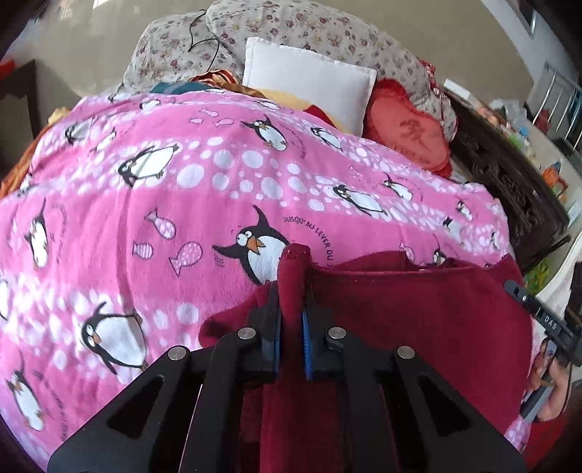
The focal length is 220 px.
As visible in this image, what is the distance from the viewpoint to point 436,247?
20.3 cm

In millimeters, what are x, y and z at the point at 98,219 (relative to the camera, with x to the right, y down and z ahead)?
(-126, -12, 109)

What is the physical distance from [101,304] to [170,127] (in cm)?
16.5

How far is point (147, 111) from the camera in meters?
0.20

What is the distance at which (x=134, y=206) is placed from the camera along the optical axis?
120 mm

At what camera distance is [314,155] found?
0.24m

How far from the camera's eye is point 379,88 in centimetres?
61.4

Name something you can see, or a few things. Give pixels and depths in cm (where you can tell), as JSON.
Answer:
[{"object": "floral bolster", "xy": [291, 28]}, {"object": "dark red garment", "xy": [418, 320]}, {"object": "red heart cushion", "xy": [411, 134], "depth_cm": 61.5}, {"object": "pink penguin blanket", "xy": [181, 189], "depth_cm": 13.6}, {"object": "white pillow", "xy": [309, 84], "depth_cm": 49.6}]

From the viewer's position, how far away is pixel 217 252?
0.12 metres

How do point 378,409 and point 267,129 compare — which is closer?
point 378,409

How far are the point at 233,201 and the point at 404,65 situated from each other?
902mm

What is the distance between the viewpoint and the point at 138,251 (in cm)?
11.0

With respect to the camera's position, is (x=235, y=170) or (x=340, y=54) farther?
(x=340, y=54)

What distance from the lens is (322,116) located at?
483 mm

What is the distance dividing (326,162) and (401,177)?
0.486 ft

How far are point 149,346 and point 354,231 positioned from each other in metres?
0.16

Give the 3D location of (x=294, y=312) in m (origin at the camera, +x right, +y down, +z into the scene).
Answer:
(0.003, 0.032, 0.093)

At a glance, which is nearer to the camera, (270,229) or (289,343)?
(289,343)
